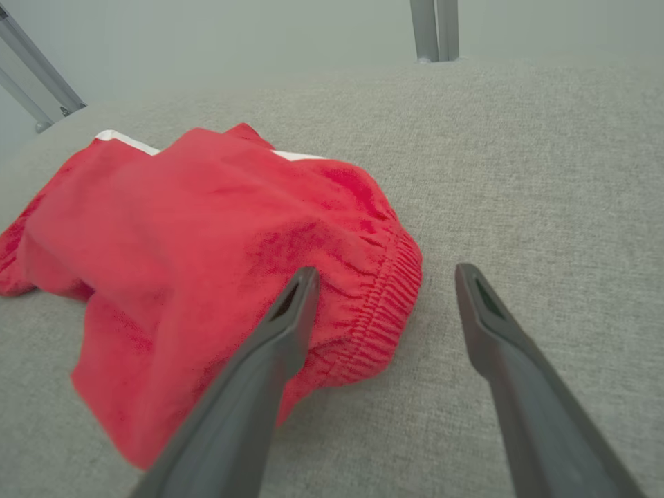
From the camera's point of view, which is nearer: the surface at (x=465, y=433) or the surface at (x=265, y=382)? Tell me briefly. The surface at (x=265, y=382), by the look of it.
What's the 3D distance the surface at (x=53, y=310) to the surface at (x=265, y=382)? Give it in cm. No need to be exact. Tell me briefly. I get 21 cm.
How far is the surface at (x=351, y=299) from where the picture was taken? Give it in cm. No need to be exact. Tell me briefly. Roughly 11 cm.
Distance of the surface at (x=263, y=286) from camera < 20 cm? (yes/no) Yes.
Can you tell how far the surface at (x=208, y=19) is from the camera? Give it in cm. No need to be exact. Tell me briefly. Close to 69 cm.
Can you tell me whether the surface at (x=53, y=310) or the surface at (x=212, y=337) is closer to the camera? Tell me briefly. The surface at (x=212, y=337) is nearer.
